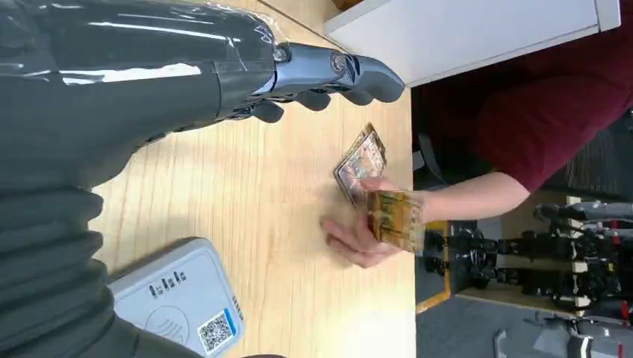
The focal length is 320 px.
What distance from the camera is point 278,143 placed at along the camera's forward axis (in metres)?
0.288

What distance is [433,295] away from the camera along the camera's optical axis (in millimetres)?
1606

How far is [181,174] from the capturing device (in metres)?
0.223

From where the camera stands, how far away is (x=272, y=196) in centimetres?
27.8

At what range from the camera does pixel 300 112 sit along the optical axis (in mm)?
311

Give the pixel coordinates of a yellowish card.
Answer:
(395,218)

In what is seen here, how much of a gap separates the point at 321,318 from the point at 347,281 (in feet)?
0.169

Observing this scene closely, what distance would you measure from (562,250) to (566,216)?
15.9cm

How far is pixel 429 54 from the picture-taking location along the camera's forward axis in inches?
15.23

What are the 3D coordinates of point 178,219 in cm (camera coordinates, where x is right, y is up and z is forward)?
(-9.8, -2.7, 21.9)

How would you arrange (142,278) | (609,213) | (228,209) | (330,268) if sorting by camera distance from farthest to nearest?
1. (609,213)
2. (330,268)
3. (228,209)
4. (142,278)

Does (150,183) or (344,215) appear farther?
(344,215)

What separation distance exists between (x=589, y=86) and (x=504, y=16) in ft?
0.670

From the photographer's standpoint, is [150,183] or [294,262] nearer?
[150,183]

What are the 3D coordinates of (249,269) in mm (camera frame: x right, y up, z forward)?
(-57, -71, 254)

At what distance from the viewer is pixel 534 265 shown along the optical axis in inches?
58.98

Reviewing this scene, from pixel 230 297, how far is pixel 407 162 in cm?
31.6

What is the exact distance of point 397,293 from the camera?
0.413 m
